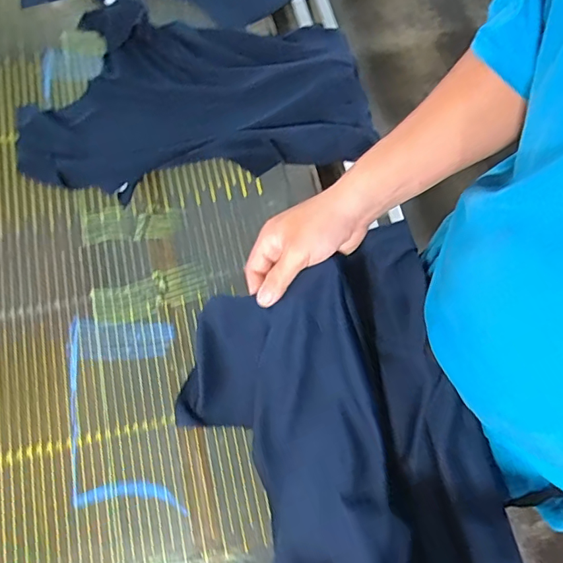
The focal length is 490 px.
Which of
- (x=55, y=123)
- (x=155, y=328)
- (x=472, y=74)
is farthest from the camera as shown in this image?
(x=55, y=123)

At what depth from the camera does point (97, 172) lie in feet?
2.034

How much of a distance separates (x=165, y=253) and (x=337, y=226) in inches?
9.53

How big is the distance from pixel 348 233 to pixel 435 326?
125 millimetres

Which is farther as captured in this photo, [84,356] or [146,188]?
[146,188]

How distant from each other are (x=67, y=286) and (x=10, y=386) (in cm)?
12.2

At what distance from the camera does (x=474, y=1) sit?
1.753m

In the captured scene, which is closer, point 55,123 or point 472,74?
point 472,74

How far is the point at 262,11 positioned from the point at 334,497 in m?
0.666

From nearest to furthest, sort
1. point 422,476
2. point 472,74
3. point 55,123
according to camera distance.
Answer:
point 472,74 → point 422,476 → point 55,123

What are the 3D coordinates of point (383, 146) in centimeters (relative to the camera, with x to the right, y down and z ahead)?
(9.4, -12.5, 44.8)

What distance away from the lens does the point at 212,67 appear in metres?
0.670

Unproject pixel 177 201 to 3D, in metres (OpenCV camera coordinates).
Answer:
(-0.132, -0.101, 0.623)

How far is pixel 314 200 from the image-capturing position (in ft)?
1.537

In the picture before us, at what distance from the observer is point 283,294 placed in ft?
1.558

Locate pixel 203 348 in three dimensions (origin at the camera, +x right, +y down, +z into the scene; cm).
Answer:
(-8.6, 7.4, 54.6)

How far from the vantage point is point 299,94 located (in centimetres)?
62.9

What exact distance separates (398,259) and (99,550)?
440 millimetres

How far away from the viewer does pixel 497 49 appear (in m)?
0.403

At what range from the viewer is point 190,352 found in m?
0.565

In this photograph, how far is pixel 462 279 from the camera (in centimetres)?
42.7

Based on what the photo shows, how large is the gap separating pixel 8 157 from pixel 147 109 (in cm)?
18.4

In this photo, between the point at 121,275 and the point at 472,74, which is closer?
the point at 472,74
